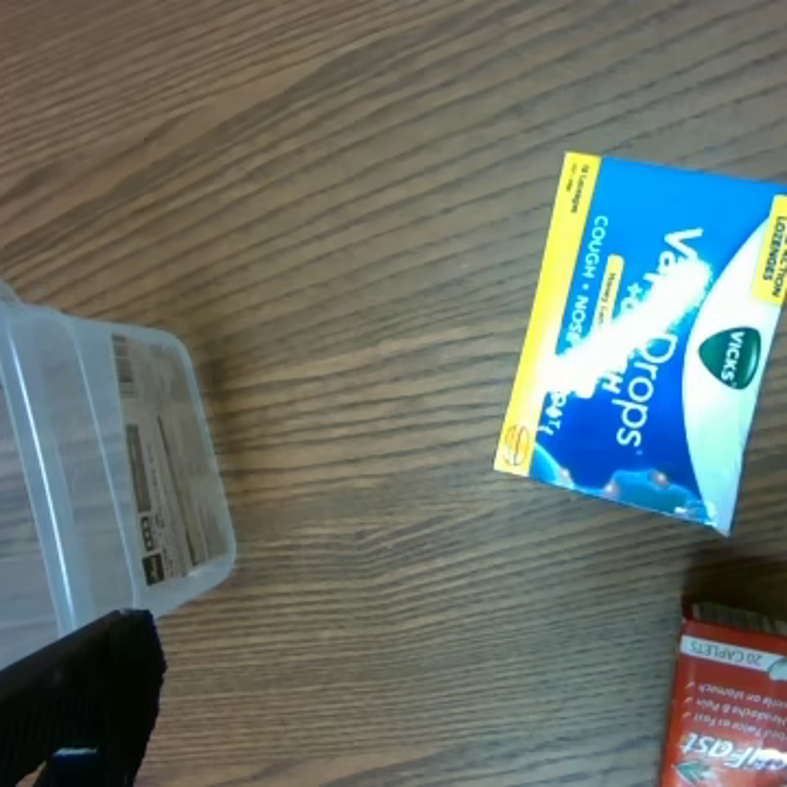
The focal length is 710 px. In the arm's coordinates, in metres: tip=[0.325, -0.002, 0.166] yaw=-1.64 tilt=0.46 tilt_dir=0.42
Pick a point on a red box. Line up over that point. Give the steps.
Red box: pixel (753, 735)
Spot straight below the gripper: (588, 484)
Gap right in the image ~ 0.053 m
Gap up in the image ~ -0.077 m
Image right, in the arm's axes = (cos(yaw), sin(yaw)) = (cos(-1.64), sin(-1.64)) = (-0.069, -0.998)
Image up, in the arm's axes = (-sin(yaw), cos(yaw)) = (0.998, -0.069)
Move = gap right * image right + gap up * image up = 0.053 * (-0.069, -0.998) + (-0.077) * (0.998, -0.069) = (-0.081, -0.048) m
Goal = tip + move = (0.325, -0.002) + (-0.081, -0.048) = (0.244, -0.050) m
Distance to move = sqrt((-0.081)**2 + (-0.048)**2) = 0.094 m
Lined up before moving (within 0.02 m)? 0.094 >= 0.02, so no
